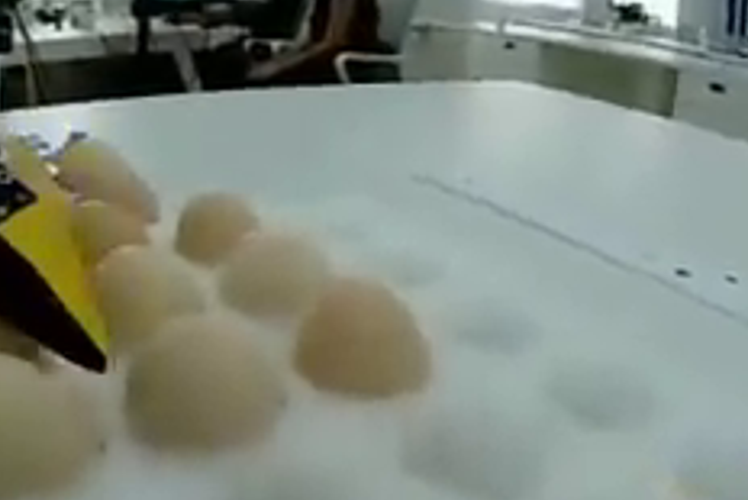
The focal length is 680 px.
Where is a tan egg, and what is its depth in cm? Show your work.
Location: (359, 346)
Edge pixels: (302, 327), (429, 352)
Apparent span = √((429 − 302)² + (352 − 327)²) = 129 px
Actual span ≈ 3.9 cm
Distance = focal length × actual span ÷ apparent span = 680 × 3.9 ÷ 129 = 20.6 cm
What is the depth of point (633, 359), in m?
0.209
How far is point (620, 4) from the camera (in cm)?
583.1
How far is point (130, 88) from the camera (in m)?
2.352
